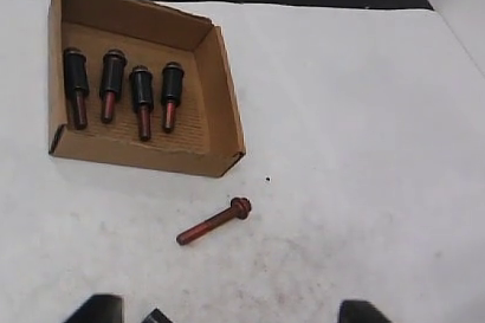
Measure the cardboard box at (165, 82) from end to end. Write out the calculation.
Actual span ≈ 15.7 cm
Edge pixels: (49, 67), (233, 91)
Span in pixels = √((233 − 49)² + (91 − 67)²) = 186 px
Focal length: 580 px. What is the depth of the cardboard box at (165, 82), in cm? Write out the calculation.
Distance from the camera = focal length × actual span ÷ span in pixels = 580 × 15.7 ÷ 186 = 49.0 cm
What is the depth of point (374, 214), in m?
0.579
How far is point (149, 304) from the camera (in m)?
0.419
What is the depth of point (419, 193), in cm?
63.0
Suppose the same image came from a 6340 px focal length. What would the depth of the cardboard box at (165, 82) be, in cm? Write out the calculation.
Distance from the camera = focal length × actual span ÷ span in pixels = 6340 × 15.7 ÷ 186 = 535.2 cm
